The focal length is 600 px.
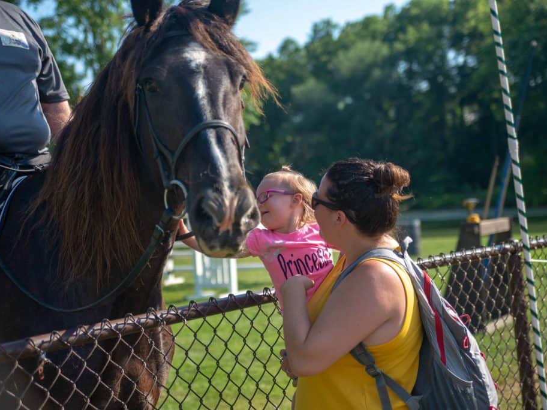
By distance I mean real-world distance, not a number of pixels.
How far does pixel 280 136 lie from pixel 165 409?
48961 mm

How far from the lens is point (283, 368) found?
2.43 metres

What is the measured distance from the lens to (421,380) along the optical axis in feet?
7.15

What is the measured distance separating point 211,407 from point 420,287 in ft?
11.9

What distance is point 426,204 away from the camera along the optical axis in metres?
43.2

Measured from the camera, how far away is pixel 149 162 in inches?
93.1

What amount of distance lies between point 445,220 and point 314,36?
49.5m

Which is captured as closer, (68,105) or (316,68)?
(68,105)

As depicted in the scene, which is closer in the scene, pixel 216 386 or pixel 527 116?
pixel 216 386

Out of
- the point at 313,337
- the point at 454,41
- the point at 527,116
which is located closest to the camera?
the point at 313,337

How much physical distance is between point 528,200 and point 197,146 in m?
36.5

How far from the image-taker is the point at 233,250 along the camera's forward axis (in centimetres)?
196

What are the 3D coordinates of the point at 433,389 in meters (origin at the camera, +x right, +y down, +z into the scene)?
(0.57, 0.66, 2.15)

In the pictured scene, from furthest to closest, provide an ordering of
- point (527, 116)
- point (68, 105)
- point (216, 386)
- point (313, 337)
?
point (527, 116) > point (216, 386) > point (68, 105) > point (313, 337)

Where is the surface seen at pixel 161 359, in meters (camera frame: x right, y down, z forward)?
(-0.50, 0.69, 2.69)

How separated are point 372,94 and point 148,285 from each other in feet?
166

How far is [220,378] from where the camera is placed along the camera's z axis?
637cm

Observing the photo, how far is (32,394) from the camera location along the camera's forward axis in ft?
7.69

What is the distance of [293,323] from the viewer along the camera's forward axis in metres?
2.10

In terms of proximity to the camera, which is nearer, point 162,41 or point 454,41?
point 162,41

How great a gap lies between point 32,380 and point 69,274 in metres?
0.44

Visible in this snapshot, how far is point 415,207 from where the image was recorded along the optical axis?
147 feet

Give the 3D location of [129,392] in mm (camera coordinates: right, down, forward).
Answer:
(-604, 788, 2532)
